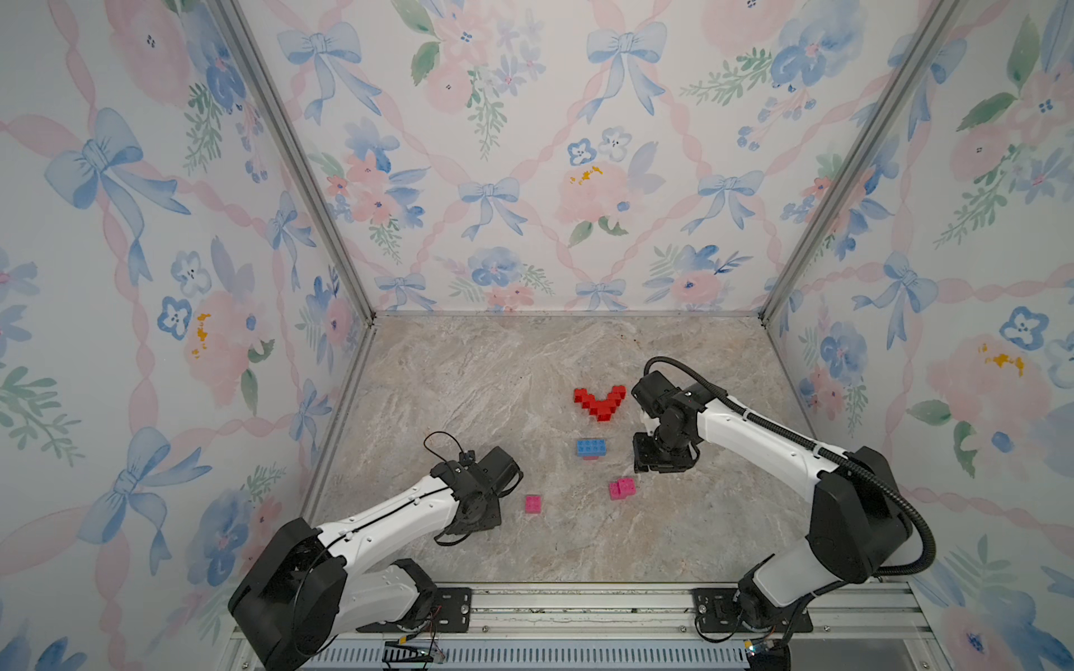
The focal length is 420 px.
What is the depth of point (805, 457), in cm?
49.0
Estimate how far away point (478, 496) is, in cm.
61.2
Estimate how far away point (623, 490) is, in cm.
86.5
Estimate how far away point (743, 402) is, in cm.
104.6
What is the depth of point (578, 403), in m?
1.035
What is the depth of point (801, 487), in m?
0.488
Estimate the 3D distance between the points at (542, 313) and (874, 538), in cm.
94.6
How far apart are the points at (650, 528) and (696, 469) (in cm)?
17.9
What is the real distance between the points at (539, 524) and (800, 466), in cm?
53.0
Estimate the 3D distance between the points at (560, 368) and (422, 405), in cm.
36.3
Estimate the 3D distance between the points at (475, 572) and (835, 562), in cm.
59.6
